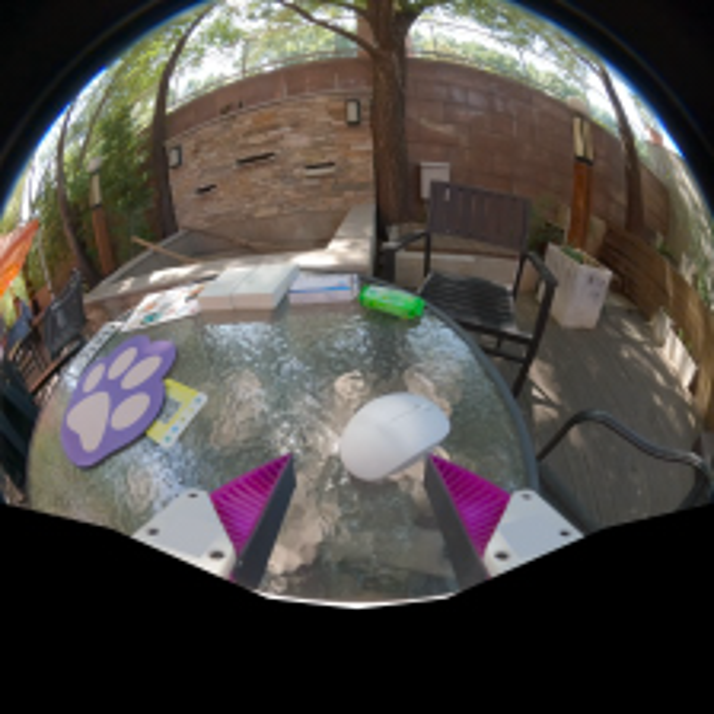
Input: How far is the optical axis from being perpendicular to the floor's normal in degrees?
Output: Approx. 40 deg
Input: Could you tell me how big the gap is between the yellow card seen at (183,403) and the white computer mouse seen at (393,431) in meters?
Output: Approx. 0.162 metres
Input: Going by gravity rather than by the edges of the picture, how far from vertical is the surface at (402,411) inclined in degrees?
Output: Approx. 84 deg
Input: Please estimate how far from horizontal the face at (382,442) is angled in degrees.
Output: Approx. 29 deg
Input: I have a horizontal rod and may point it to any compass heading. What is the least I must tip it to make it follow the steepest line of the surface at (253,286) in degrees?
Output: Approx. 2 deg
